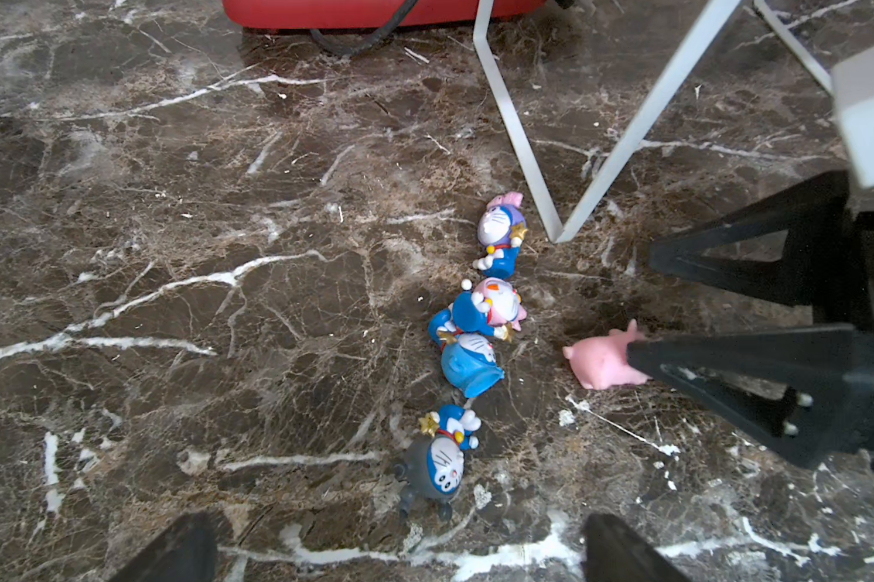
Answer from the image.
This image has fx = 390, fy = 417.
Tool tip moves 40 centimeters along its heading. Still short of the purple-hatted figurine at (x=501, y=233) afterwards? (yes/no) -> no
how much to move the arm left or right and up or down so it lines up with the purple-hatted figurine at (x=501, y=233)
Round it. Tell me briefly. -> Approximately 6 centimeters right and 2 centimeters up.
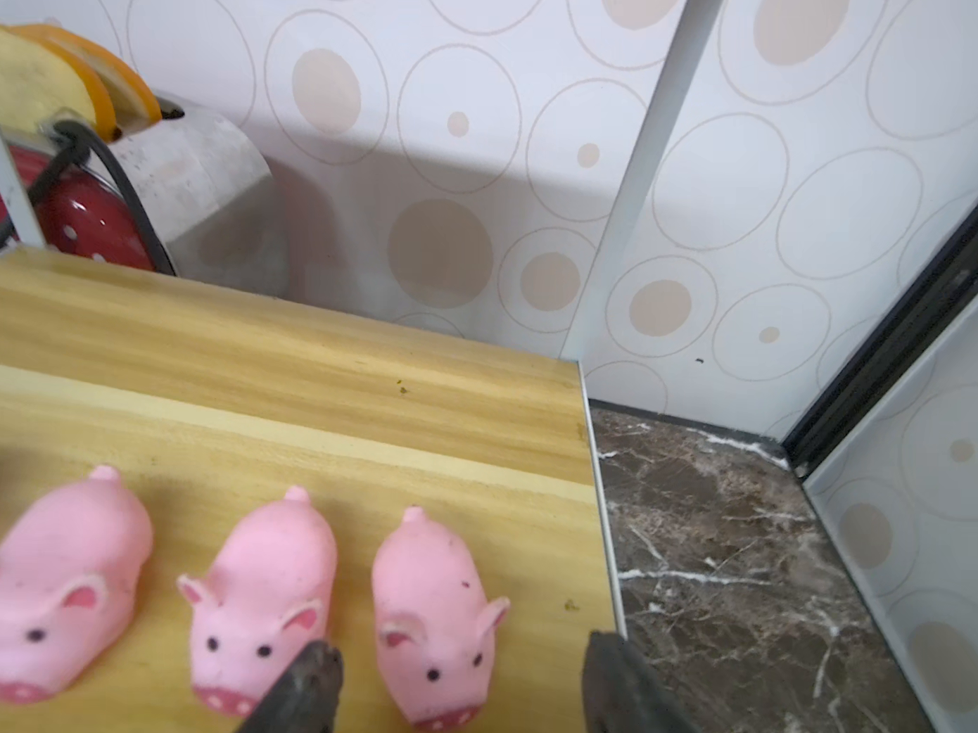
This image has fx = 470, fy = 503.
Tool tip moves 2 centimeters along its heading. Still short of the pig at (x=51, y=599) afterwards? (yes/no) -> no
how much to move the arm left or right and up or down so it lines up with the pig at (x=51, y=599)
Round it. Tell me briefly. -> Approximately 9 centimeters left and 0 centimeters up.
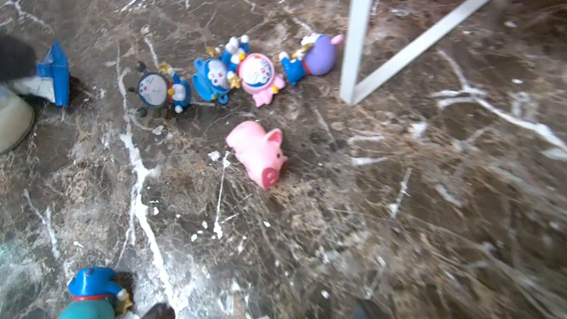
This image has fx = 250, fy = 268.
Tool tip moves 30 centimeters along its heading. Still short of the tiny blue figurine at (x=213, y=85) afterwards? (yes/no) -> no
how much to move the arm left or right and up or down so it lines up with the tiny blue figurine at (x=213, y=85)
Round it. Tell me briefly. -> Approximately 4 centimeters left and 6 centimeters up.
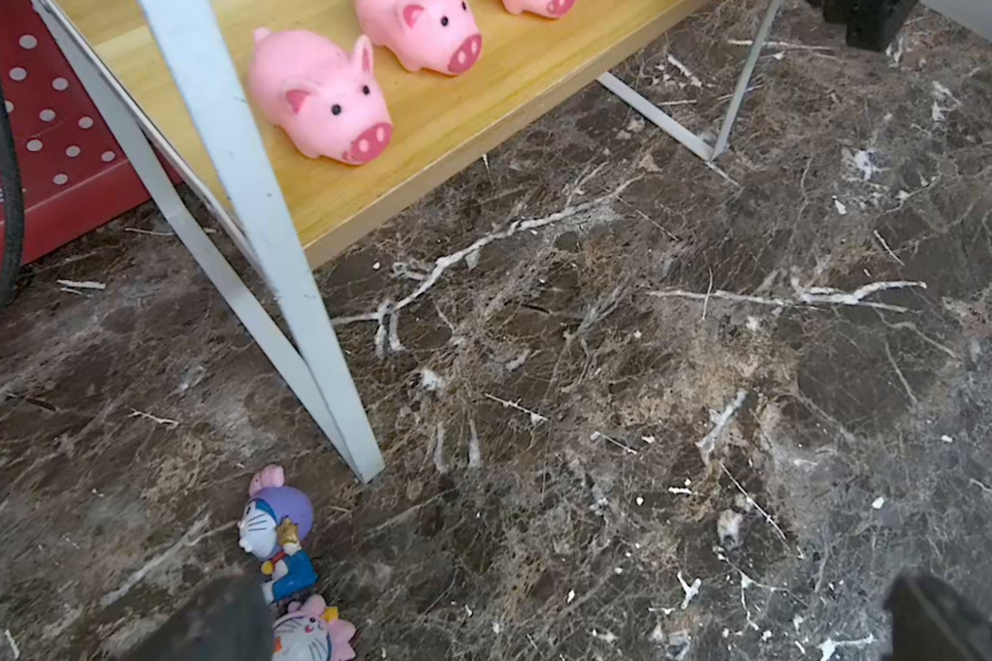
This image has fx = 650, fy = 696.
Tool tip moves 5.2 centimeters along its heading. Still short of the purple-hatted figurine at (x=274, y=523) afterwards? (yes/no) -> yes
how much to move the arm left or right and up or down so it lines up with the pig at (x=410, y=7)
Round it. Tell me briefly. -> Approximately 5 centimeters left and 5 centimeters up.
